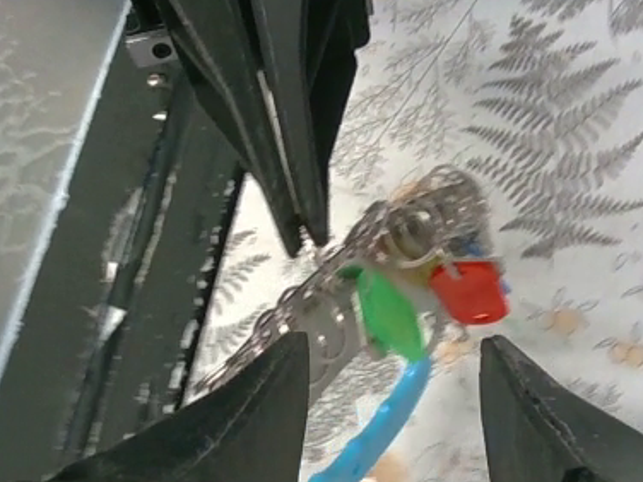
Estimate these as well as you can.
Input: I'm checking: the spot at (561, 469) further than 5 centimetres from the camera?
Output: Yep
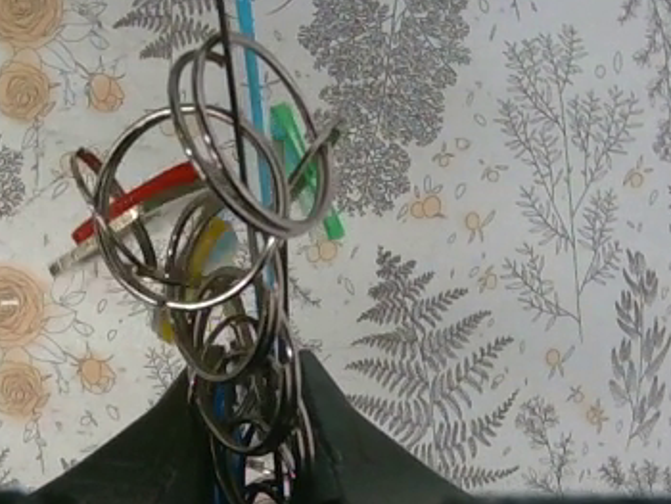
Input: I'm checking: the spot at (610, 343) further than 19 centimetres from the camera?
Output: Yep
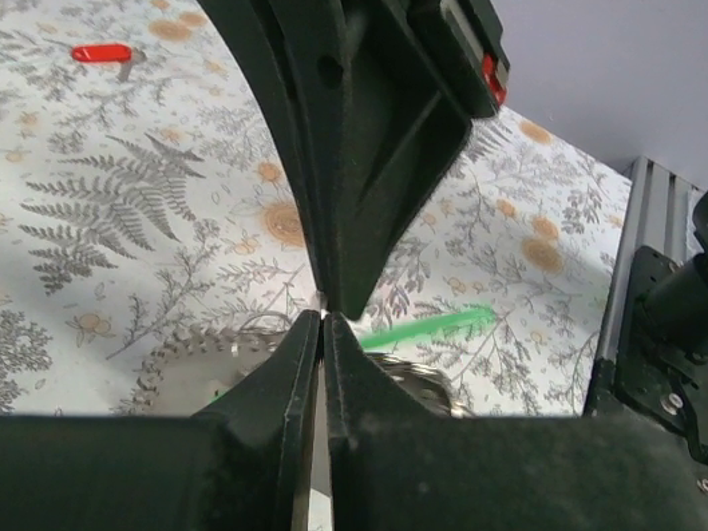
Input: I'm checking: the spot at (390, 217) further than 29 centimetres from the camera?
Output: Nope
